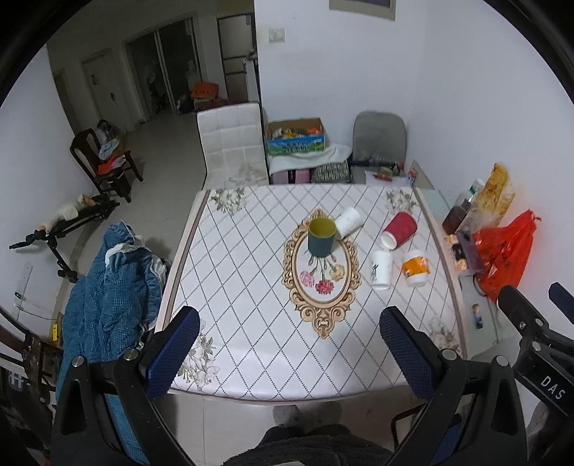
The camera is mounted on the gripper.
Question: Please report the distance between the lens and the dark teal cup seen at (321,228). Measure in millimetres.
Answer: Looks like 579 millimetres.

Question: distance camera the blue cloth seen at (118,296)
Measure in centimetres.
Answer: Around 75.7 centimetres.

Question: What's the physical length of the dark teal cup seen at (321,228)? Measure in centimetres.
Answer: About 10.9 centimetres.

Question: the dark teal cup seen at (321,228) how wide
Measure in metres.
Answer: About 0.065 metres, judging by the image.

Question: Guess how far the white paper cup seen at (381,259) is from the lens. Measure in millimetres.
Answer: Roughly 532 millimetres.

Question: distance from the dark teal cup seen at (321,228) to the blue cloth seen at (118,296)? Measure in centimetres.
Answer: Best guess: 91.8 centimetres.

